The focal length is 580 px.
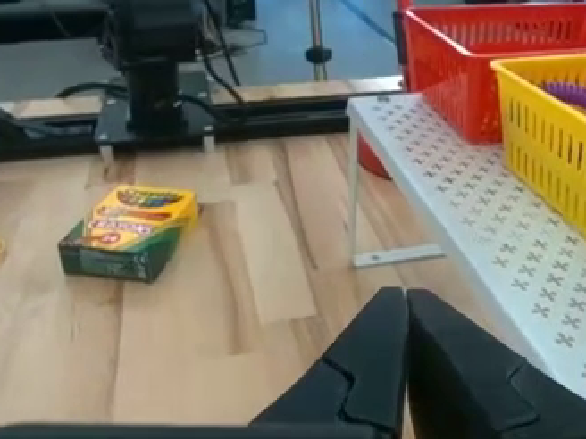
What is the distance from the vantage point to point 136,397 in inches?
14.24

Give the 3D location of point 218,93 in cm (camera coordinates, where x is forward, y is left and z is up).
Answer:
(76.6, 9.4, 16.4)

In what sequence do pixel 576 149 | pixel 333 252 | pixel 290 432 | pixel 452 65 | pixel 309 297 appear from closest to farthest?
pixel 290 432 → pixel 576 149 → pixel 452 65 → pixel 309 297 → pixel 333 252

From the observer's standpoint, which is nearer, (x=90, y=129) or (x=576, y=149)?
(x=576, y=149)

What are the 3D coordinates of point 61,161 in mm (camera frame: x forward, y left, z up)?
(640, 242, 62)

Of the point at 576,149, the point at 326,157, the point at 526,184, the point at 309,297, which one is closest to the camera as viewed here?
the point at 576,149

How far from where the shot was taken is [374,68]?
10.014ft

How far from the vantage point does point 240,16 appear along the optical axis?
3.93 metres

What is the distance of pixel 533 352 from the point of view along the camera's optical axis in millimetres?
193

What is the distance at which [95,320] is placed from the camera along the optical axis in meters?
0.42

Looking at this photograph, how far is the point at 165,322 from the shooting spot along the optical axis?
418 mm

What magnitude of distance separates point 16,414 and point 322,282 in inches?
8.47

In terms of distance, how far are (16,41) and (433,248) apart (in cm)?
85.9

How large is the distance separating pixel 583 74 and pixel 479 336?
26.7 centimetres

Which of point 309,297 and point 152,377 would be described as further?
point 309,297

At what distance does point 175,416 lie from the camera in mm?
348

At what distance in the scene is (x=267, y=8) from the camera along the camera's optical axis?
4128 millimetres

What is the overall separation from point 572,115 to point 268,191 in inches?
14.64

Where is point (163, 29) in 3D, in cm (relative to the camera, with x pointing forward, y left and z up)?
(58.3, 12.6, 18.8)

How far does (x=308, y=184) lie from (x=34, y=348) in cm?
28.7

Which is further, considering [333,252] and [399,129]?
[333,252]

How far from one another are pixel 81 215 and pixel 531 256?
16.67 inches

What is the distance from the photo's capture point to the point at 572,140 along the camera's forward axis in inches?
9.14
